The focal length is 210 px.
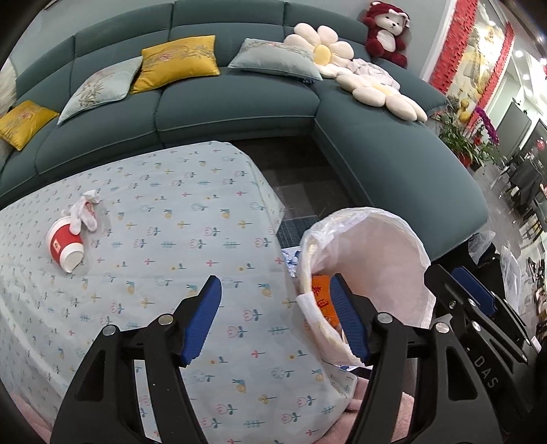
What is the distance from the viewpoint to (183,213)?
1.054ft

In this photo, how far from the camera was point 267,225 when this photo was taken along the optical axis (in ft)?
1.078

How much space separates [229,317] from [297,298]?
0.090 m

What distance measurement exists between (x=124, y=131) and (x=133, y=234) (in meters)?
0.610

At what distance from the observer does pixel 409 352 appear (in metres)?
0.061

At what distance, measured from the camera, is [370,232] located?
37.1cm

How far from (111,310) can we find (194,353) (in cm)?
25.5

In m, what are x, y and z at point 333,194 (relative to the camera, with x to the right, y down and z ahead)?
(0.293, -0.137, 1.016)

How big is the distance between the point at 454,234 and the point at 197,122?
995 millimetres

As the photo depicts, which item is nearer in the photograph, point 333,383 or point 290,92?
point 333,383

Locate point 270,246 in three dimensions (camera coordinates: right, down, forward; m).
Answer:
(-0.006, 0.035, 0.309)

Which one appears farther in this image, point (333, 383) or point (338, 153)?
point (338, 153)

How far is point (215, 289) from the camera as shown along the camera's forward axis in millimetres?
105

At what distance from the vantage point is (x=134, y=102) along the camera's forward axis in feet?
2.064

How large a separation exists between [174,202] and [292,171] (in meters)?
0.815

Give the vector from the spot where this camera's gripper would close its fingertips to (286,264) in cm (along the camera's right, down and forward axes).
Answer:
(1.8, 2.6, 16.9)

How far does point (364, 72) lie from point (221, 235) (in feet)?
4.576

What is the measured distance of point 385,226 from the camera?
348mm

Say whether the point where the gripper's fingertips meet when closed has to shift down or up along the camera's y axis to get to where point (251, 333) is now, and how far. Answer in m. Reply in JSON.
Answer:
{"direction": "down", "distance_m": 0.104}

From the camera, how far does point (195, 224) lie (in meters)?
0.312

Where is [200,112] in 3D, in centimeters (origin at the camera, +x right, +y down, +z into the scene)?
(-28.1, -41.7, 69.2)

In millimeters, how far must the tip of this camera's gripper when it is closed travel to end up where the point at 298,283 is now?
160

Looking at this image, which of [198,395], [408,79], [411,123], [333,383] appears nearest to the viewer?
[198,395]

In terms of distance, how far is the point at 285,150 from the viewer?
115.9cm

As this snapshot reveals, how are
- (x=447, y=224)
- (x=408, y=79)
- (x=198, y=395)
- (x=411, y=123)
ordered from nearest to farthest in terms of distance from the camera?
(x=198, y=395)
(x=447, y=224)
(x=411, y=123)
(x=408, y=79)

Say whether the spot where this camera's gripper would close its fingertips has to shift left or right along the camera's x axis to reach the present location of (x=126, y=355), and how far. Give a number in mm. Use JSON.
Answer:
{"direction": "left", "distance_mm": 60}

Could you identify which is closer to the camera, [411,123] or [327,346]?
[327,346]
